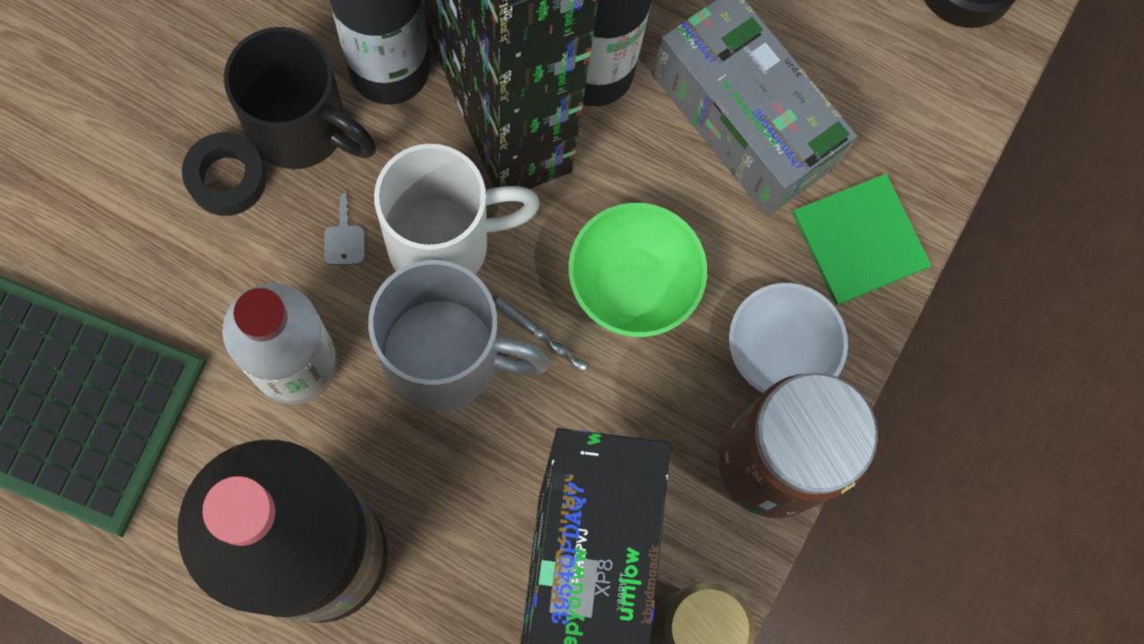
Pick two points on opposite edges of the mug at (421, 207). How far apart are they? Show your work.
Real size ~ 8.2 cm
Opposite edges: (376, 183), (486, 242)
Apparent size = sqrt((486 - 376)**2 + (242 - 183)**2) = 125 px
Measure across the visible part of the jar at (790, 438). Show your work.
Real size ~ 7.7 cm
Opposite edges: (754, 401), (843, 493)
Apparent size = sqrt((843 - 754)**2 + (493 - 401)**2) = 128 px
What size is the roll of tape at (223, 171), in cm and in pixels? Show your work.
Real size ~ 6.1 cm
Opposite edges: (201, 138), (247, 208)
Apparent size = sqrt((247 - 201)**2 + (208 - 138)**2) = 84 px
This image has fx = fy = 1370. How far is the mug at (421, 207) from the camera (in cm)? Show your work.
Depth = focal length * real size / apparent size = 1370 * 8.2 / 125 = 89.9 cm
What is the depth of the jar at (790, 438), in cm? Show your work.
Depth = focal length * real size / apparent size = 1370 * 7.7 / 128 = 82.4 cm
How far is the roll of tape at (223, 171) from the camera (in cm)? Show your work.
Depth = focal length * real size / apparent size = 1370 * 6.1 / 84 = 99.5 cm
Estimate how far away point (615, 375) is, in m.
0.960
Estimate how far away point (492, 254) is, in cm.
97.6
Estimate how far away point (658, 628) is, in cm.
82.4
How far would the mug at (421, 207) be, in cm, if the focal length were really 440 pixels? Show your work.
Depth = focal length * real size / apparent size = 440 * 8.2 / 125 = 28.9 cm
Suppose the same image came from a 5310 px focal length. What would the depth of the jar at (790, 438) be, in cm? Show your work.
Depth = focal length * real size / apparent size = 5310 * 7.7 / 128 = 319.4 cm
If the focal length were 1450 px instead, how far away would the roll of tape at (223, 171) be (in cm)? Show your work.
Depth = focal length * real size / apparent size = 1450 * 6.1 / 84 = 105.3 cm
